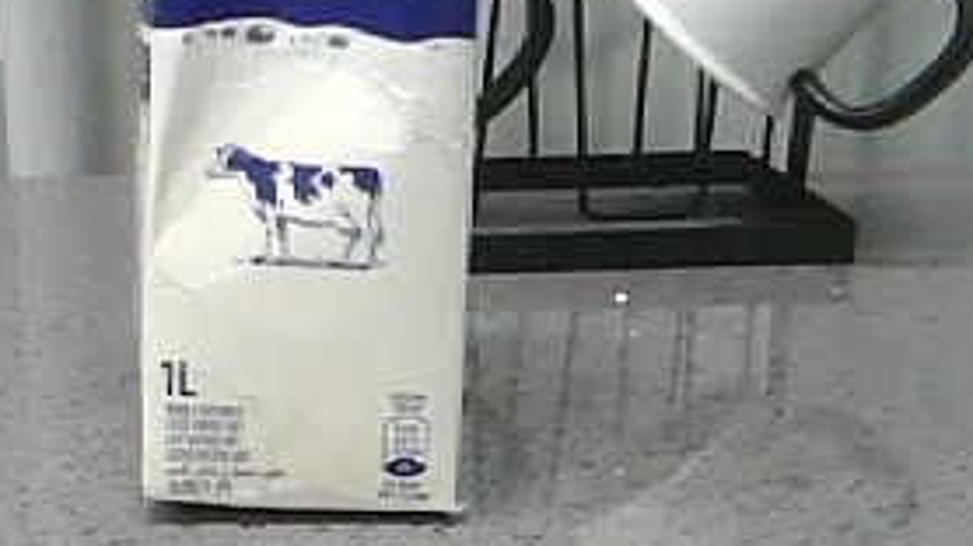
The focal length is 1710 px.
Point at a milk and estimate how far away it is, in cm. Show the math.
Position in the image: (309, 117)
Edge pixels: (140, 109), (476, 103)
Apparent size = sqrt((476 - 140)^2 + (109 - 103)^2) = 336 px
Actual size: about 7.2 cm
Depth = focal length * actual size / apparent size = 1710 * 7.2 / 336 = 36.6 cm
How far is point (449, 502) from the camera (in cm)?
39.9
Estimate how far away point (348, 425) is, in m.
0.390
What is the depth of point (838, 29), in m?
0.558
